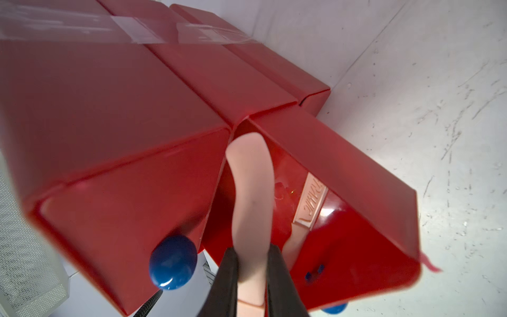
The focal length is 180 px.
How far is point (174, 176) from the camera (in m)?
0.079
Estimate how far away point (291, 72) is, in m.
0.174
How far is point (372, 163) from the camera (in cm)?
11.1
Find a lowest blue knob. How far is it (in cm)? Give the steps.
Pixel: (173, 259)
Edges: (149, 262), (196, 262)
Apparent size = 196 - 149 = 47 px
Physical size ~ 2.9 cm
Depth = focal length * physical size / apparent size = 180 * 2.9 / 47 = 11.1 cm
